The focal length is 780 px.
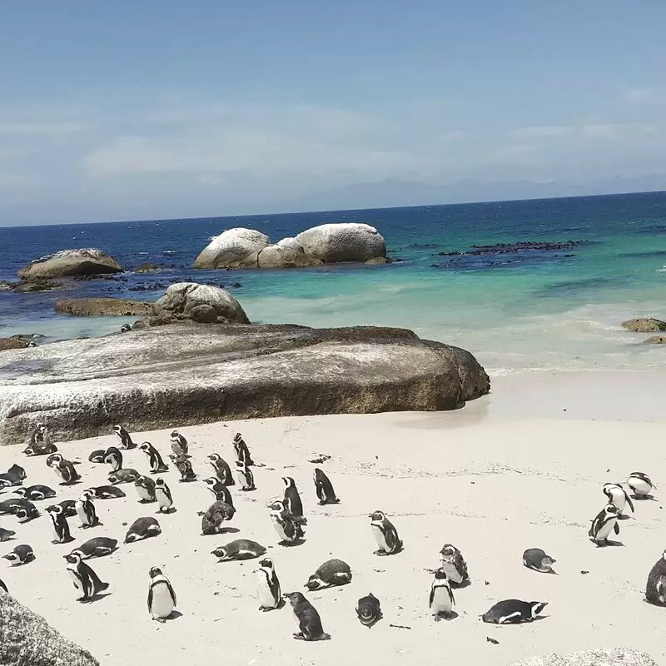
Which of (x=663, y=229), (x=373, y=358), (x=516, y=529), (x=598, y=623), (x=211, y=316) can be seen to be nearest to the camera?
(x=598, y=623)

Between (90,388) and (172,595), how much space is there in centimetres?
616

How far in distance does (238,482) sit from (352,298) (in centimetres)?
2159

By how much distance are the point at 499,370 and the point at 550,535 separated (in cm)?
908

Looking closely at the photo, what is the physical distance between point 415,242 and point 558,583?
61810mm

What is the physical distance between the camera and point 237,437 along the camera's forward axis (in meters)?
10.2

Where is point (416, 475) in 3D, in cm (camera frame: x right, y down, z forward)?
(102, 173, 948)

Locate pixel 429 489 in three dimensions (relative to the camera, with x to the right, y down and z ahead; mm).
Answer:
(1104, 1786, 8891)

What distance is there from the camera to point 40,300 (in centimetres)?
3216

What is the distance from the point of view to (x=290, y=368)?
492 inches

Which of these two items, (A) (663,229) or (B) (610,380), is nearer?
(B) (610,380)

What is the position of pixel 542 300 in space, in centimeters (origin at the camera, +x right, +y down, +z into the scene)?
(736, -113, 2745)

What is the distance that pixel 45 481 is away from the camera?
9.66 metres

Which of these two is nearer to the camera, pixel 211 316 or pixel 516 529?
pixel 516 529

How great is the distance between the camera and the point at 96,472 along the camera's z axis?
9.91m

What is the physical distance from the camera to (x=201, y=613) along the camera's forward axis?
20.1 ft

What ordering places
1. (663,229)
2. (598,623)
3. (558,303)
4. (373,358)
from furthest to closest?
(663,229) > (558,303) > (373,358) > (598,623)

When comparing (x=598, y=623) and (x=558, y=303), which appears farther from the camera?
(x=558, y=303)

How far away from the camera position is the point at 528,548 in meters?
7.17

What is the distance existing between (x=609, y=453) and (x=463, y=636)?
5314 mm

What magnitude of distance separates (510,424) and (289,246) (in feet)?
110

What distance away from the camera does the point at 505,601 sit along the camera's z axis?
587 cm

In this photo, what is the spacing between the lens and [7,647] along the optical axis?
332cm
